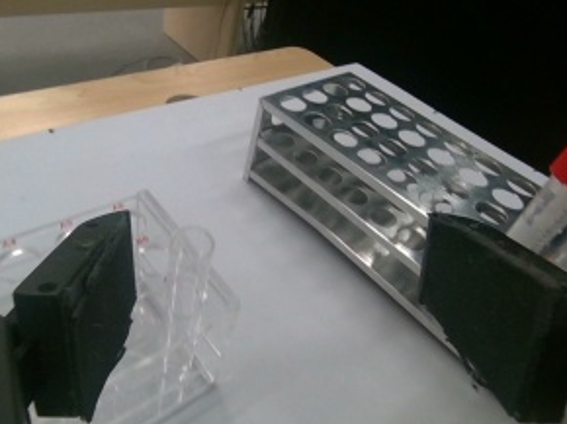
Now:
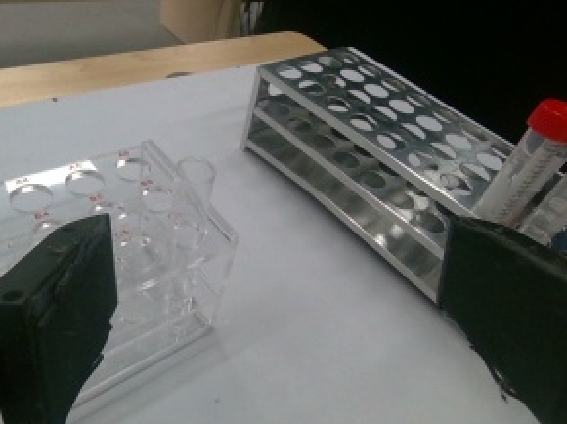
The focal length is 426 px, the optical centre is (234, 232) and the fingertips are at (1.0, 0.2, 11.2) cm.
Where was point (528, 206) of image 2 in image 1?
[551, 246]
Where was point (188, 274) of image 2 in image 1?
[189, 336]
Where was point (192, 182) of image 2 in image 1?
[191, 245]
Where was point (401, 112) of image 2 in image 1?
[411, 145]
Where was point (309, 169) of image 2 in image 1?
[313, 200]
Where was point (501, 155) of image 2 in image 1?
[518, 190]
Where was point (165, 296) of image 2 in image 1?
[166, 357]
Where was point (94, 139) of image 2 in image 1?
[91, 175]
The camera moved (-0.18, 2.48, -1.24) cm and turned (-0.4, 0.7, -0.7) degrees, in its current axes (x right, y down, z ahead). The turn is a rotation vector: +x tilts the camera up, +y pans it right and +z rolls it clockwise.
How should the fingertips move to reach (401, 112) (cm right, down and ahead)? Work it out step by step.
Match in image 1: (411, 145)
Lens distortion: small
Corrected for the turn = (411, 145) rotated by (0.4, -0.7, 0.7) degrees = (406, 144)
Shift in y = 144 − 112 = 32 px
Pixels from centre = 144 − 232 = -88 px
Depth = (focal length × move down − pixels from centre × move ahead) ÷ shift = (426 × 2.48 − (-88) × (-1.24)) ÷ 32 = (1056.48 − 109.12) ÷ 32 = 947.36 ÷ 32 = 29.6 cm
Right of the camera = (x − centre x) × depth ÷ focal length = (401 − 234) × 29.6 ÷ 426 = 11.6 cm
Down from the camera = (y − centre y) × depth ÷ focal length = (112 − 232) × 29.6 ÷ 426 = -8.3 cm
Offset = (right, down, depth) − fingertips = (11.6, -8.3, 29.6) − (1.0, 0.2, 11.2) = (10.6, -8.5, 18.4) cm
If I closed now, would that point be between the fingertips? no
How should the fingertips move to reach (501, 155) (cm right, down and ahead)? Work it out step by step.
Match in image 1: (518, 190)
Lens distortion: small
Corrected for the turn = (518, 190) rotated by (0.4, -0.7, 0.7) degrees = (511, 191)
Shift in y = 191 − 155 = 36 px
Pixels from centre = 191 − 232 = -41 px
Depth = (focal length × move down − pixels from centre × move ahead) ÷ shift = (426 × 2.48 − (-41) × (-1.24)) ÷ 36 = (1056.48 − 50.84) ÷ 36 = 1005.64 ÷ 36 = 27.9 cm
Right of the camera ≈ 17.7 cm
Down from the camera ≈ -5.2 cm
Offset = (right, down, depth) − fingertips = (17.7, -5.2, 27.9) − (1.0, 0.2, 11.2) = (16.7, -5.4, 16.7) cm
If I closed now, would that point be between the fingertips? no
